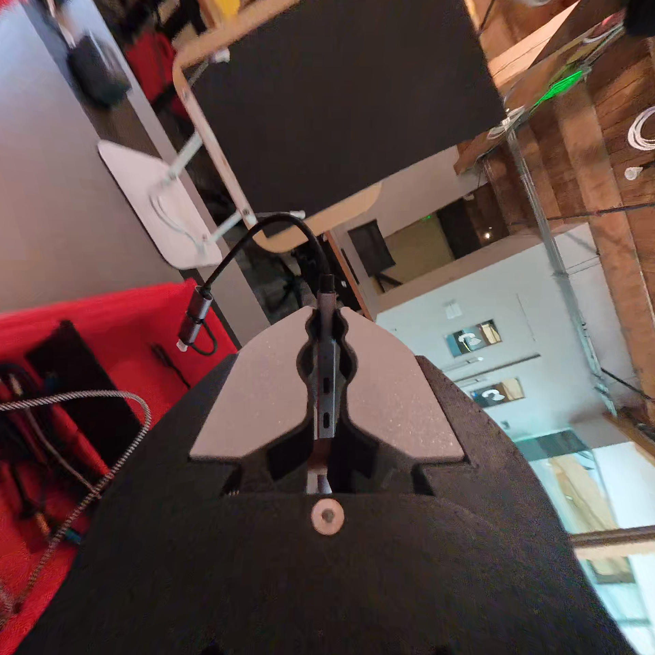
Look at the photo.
Is the point at (184,352) set back farther from the camera than the dangling plug at (193,319)?
Answer: Yep
Estimate depth: the slim grey hub at (325,382).
Answer: About 0.133 m
In terms of distance from the camera, by what margin does the point at (577,490) exceed the point at (644,88)?
Answer: About 1.875 m
Taking the point at (171,435) as the closer one, how much farther is the point at (286,480)?
Answer: About 0.140 m
